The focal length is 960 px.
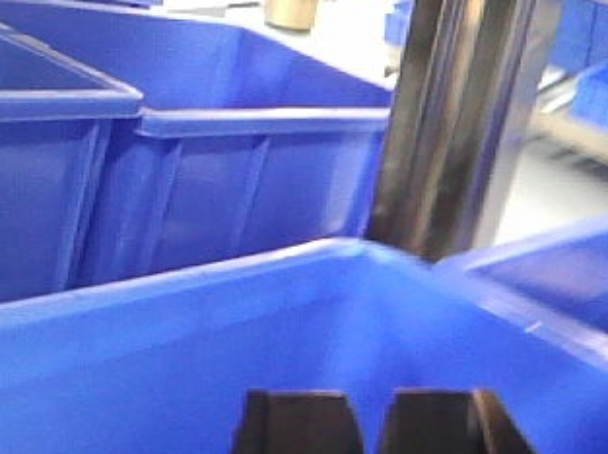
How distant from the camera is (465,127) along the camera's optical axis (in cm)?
76.3

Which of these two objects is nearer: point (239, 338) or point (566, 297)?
point (239, 338)

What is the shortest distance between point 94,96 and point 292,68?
44.7 cm

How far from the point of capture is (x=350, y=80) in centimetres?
101.7

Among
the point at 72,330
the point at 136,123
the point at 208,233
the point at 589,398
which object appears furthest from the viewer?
the point at 208,233

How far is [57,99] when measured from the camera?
616 mm

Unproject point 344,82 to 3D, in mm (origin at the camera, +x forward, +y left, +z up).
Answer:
(1017, -43, 153)

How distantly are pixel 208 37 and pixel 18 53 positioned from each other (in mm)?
373

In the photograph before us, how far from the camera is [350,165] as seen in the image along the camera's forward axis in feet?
2.84

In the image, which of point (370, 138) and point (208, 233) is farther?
point (370, 138)

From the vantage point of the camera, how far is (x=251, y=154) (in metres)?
0.76

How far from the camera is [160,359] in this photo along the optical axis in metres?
0.44

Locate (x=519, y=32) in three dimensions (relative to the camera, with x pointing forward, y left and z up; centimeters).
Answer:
(73.4, -16.5, 15.0)

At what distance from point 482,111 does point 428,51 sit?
6.5cm

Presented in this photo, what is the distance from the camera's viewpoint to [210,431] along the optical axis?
0.49 metres

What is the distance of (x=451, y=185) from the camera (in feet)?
2.55

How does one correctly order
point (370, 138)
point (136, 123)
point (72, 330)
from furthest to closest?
point (370, 138)
point (136, 123)
point (72, 330)

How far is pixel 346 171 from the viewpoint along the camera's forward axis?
0.87m

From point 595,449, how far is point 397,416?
39.8 centimetres

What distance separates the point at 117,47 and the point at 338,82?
0.23 metres

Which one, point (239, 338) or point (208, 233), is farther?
point (208, 233)

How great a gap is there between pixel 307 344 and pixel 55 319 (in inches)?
7.04

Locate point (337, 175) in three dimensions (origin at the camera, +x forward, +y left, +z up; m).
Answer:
(0.856, -0.029, 0.046)
